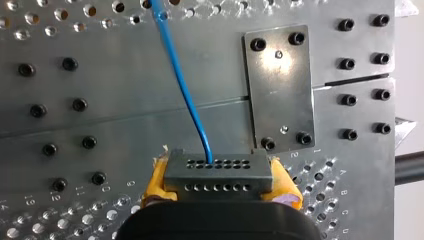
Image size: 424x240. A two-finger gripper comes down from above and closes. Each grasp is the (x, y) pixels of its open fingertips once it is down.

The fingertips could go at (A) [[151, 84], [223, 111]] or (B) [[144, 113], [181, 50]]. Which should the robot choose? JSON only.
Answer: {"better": "A", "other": "misses"}

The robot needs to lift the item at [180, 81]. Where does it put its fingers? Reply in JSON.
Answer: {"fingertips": [[153, 104], [218, 82]]}

